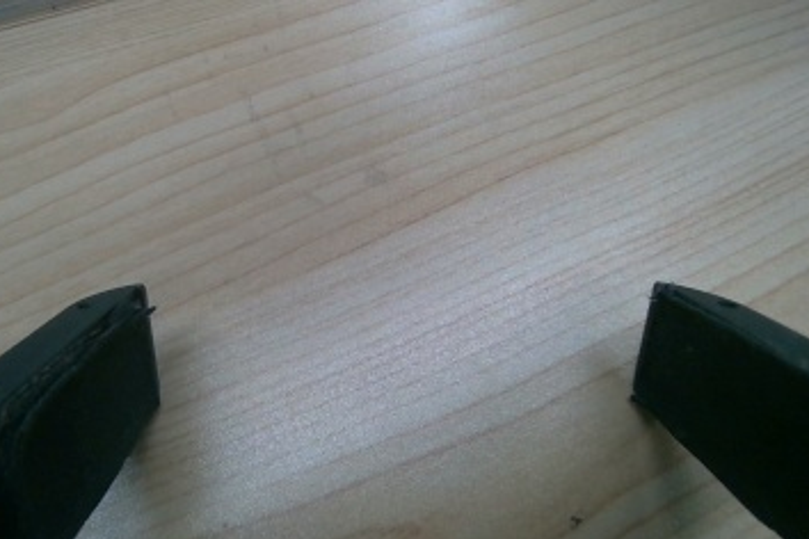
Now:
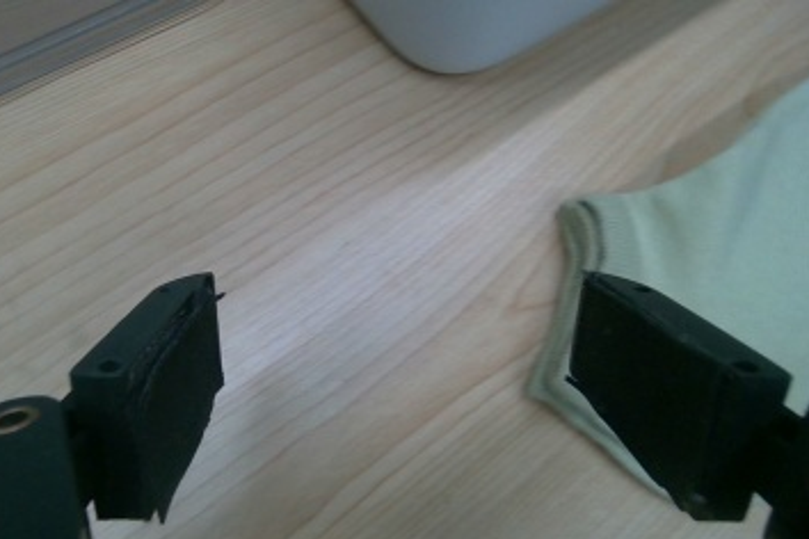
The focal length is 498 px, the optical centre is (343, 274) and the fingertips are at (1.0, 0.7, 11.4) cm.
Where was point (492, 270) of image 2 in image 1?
out of view
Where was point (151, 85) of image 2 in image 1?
out of view
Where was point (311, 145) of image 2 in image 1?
[648, 22]
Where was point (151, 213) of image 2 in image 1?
[461, 64]
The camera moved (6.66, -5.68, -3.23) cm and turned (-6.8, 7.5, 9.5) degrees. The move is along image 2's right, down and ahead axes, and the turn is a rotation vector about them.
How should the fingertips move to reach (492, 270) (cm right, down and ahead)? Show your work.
Same point in image 1: out of view, so can't triangulate
Depth by eye ≈ 16.2 cm
Right of the camera = (x - centre x) × depth / focal length = (492 - 343) × 16.2 / 498 = 4.8 cm
Down from the camera = (y - centre y) × depth / focal length = (270 - 274) × 16.2 / 498 = -0.1 cm
From the fingertips = (right, down, depth) - fingertips = (4.8, -0.1, 16.2) - (1.0, 0.7, 11.4) = (3.8, -0.8, 4.8) cm
Between the fingers? no
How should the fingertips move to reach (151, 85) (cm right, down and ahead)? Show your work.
Same point in image 1: out of view, so can't triangulate
Depth by eye ≈ 18.0 cm
Right of the camera = (x - centre x) × depth / focal length = (151 - 343) × 18.0 / 498 = -6.9 cm
Down from the camera = (y - centre y) × depth / focal length = (85 - 274) × 18.0 / 498 = -6.8 cm
From the fingertips = (right, down, depth) - fingertips = (-6.9, -6.8, 18.0) - (1.0, 0.7, 11.4) = (-7.9, -7.5, 6.6) cm
Between the fingers? no
